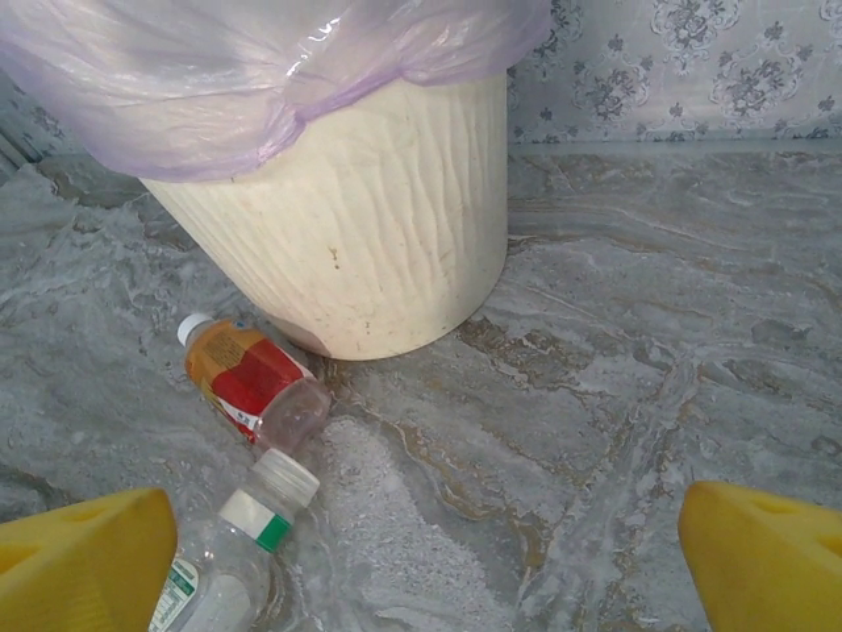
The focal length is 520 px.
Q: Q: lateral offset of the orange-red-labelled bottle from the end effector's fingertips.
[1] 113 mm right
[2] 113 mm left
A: 2
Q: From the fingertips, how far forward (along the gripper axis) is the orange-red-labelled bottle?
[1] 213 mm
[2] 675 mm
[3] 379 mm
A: 1
